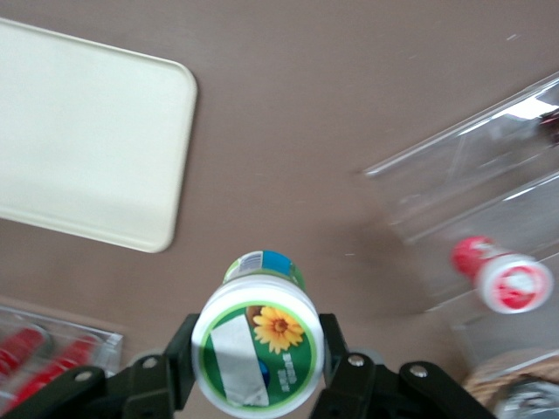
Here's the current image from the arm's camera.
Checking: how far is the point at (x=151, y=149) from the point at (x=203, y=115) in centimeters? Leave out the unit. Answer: 9
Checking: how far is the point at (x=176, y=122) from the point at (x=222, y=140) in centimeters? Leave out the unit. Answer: 7
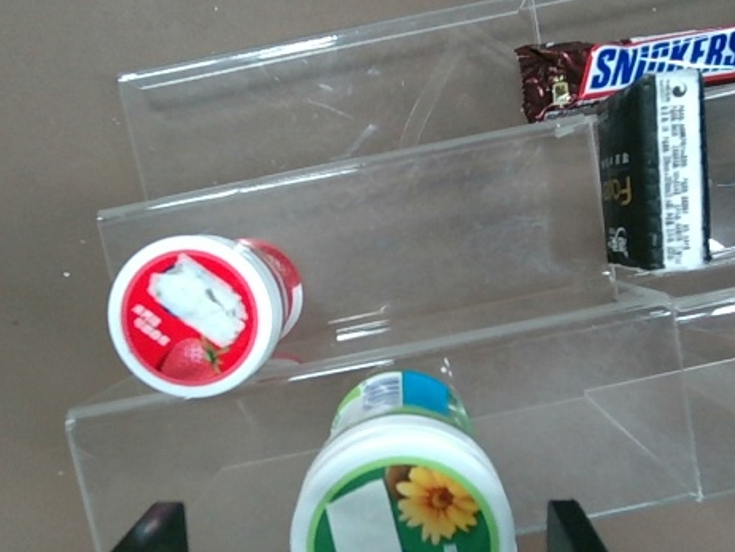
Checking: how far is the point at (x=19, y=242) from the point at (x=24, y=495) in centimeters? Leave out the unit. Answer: 16
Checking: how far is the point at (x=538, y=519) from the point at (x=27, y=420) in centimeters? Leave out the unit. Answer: 32
